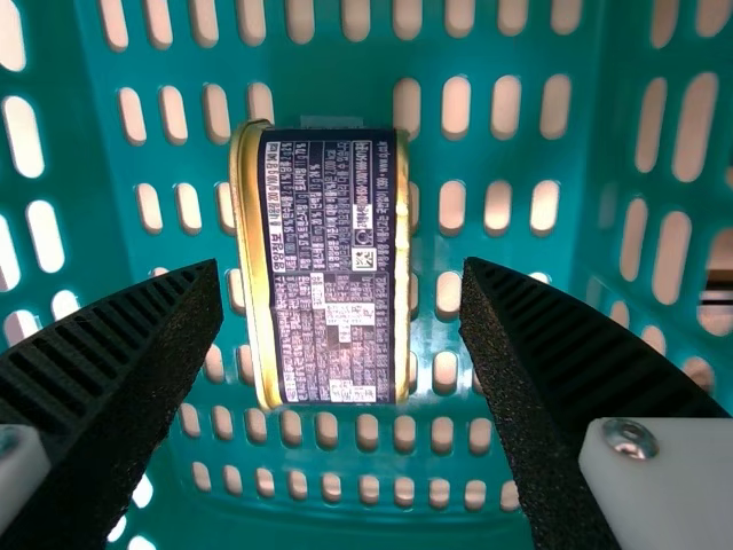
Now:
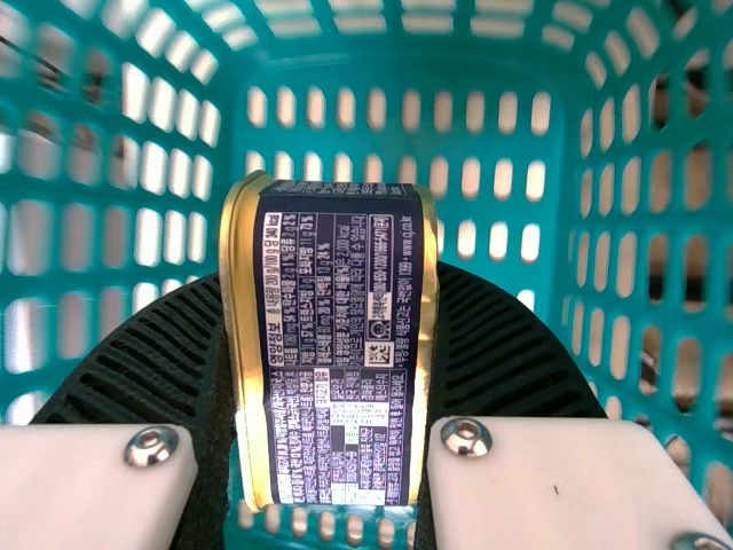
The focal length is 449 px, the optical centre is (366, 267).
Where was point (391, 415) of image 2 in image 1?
moved
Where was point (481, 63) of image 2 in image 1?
out of view
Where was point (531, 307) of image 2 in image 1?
[556, 204]
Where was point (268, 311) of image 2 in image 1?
moved
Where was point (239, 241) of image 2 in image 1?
moved
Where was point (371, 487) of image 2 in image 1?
moved
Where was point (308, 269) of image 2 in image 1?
moved
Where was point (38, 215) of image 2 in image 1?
out of view
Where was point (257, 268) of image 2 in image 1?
moved
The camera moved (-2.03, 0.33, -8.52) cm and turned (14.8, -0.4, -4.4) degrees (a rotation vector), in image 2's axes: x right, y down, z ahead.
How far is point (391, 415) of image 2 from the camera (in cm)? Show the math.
Same point in image 1: it moved, so can't triangulate
Estimated depth ≈ 10.9 cm
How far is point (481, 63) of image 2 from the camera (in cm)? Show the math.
Same point in image 1: out of view, so can't triangulate
Estimated depth ≈ 24.7 cm
